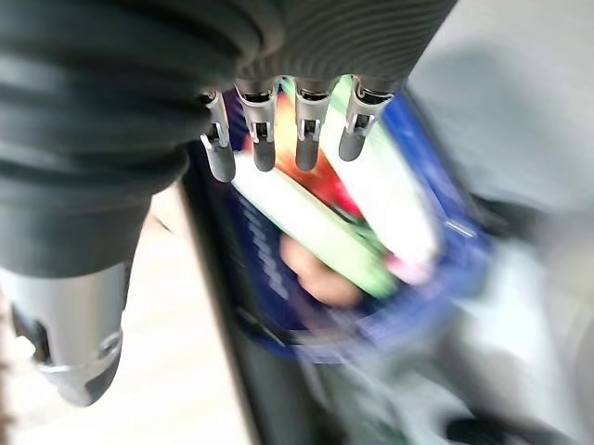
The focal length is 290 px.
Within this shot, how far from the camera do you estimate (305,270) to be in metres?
0.498

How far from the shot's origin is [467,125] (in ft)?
2.023

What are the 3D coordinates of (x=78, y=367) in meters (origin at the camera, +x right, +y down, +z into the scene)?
(-0.047, 0.030, 0.069)

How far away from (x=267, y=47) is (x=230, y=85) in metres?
0.012

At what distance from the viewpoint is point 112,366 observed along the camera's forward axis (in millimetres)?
78

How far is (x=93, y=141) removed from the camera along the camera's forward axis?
0.154ft

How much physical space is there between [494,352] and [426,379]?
0.148 meters

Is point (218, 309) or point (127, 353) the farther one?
point (127, 353)

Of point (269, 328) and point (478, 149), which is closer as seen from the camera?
point (269, 328)

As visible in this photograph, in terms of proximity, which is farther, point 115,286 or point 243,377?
point 243,377

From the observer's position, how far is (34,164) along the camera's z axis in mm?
47

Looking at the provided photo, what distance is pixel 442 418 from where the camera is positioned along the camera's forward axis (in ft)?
2.060

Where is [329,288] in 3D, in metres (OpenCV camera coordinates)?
(0.081, 0.087, 0.486)

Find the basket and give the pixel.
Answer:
(261, 270)

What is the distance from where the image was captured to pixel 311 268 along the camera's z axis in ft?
1.623

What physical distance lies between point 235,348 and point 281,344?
0.061m

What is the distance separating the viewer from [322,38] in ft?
0.223
